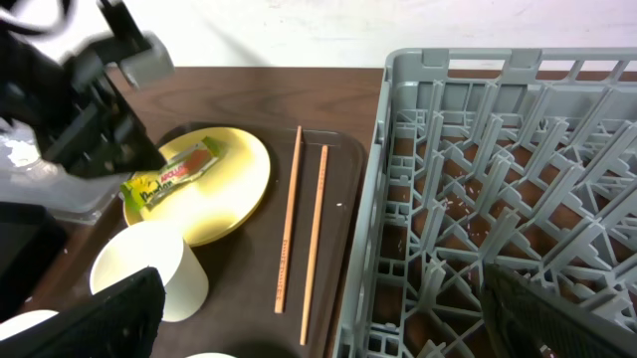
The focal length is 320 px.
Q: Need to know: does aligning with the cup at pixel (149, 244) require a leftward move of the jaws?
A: yes
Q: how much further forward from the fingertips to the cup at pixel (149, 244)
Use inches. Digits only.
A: 6
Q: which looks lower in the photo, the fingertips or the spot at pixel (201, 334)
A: the spot at pixel (201, 334)
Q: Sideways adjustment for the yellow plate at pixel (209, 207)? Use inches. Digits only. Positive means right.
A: -5
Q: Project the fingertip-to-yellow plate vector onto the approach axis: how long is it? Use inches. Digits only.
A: 11
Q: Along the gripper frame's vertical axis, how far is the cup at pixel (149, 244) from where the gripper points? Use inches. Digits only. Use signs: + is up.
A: -4
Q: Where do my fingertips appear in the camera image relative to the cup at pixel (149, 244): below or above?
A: below
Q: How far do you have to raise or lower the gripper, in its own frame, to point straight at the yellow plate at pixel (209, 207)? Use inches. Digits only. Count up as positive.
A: -5
